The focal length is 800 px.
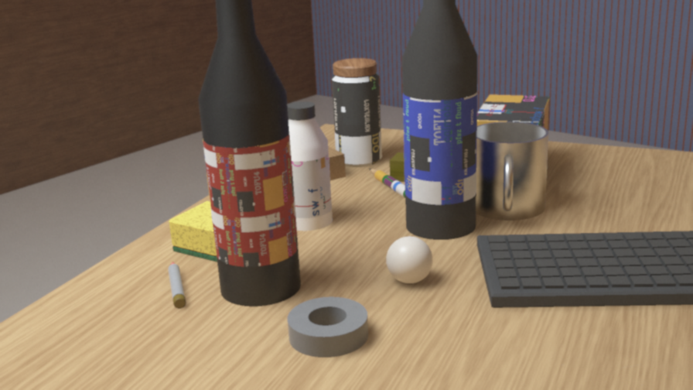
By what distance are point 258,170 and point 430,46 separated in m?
0.22

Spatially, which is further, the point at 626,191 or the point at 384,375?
the point at 626,191

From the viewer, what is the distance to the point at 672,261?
72.8cm

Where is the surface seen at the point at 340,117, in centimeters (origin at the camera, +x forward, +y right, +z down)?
(105.2, -0.8, -10.2)

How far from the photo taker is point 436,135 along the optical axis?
0.80 m

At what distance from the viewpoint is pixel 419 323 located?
0.68m

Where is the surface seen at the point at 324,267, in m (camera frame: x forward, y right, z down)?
(0.790, -0.022, 0.072)

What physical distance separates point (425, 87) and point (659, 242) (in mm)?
271

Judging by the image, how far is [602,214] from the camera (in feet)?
2.89

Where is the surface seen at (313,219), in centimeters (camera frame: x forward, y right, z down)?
(87.4, -3.6, 2.7)

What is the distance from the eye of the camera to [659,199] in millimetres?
915

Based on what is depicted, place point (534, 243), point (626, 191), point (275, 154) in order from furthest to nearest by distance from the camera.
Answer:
point (626, 191)
point (534, 243)
point (275, 154)

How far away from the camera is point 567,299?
0.69 meters

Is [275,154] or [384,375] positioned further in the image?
[275,154]

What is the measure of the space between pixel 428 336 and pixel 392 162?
1.258 feet

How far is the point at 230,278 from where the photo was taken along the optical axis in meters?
0.72

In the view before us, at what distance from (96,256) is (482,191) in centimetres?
203.1

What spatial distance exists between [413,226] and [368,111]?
24.5 centimetres

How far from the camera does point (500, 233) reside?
2.777 feet

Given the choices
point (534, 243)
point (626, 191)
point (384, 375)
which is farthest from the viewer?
point (626, 191)

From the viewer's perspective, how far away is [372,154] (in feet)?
3.50

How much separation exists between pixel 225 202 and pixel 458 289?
0.743 ft
